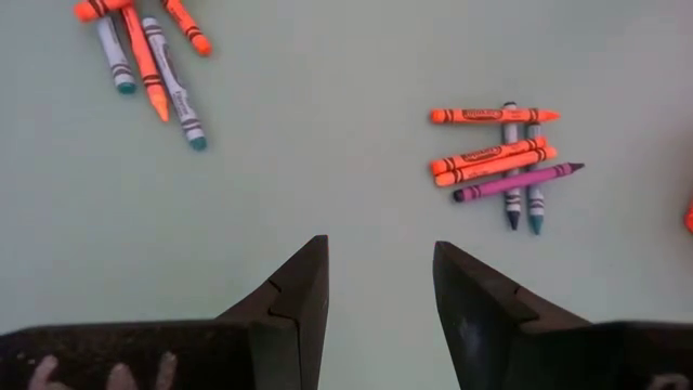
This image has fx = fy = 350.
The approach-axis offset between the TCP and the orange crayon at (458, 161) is 5.0 inches.
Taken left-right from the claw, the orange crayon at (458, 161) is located 2.4 inches to the right.
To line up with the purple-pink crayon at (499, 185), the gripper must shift right.
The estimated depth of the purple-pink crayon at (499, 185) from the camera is 9.0 inches.
